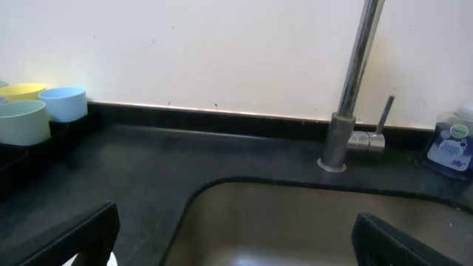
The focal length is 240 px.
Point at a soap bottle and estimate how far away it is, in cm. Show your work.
Location: (448, 151)
Edge pixels: (447, 111), (447, 175)
Size in pixels = 175 - 111 = 64 px
True size ≈ 11.2 cm
Distance from the camera = focal length · true size / size in pixels = 240 · 11.2 / 64 = 42.0 cm
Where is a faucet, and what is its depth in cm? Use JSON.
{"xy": [344, 140], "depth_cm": 38.3}
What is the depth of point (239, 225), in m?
0.37
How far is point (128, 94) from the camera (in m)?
0.51
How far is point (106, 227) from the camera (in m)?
0.09
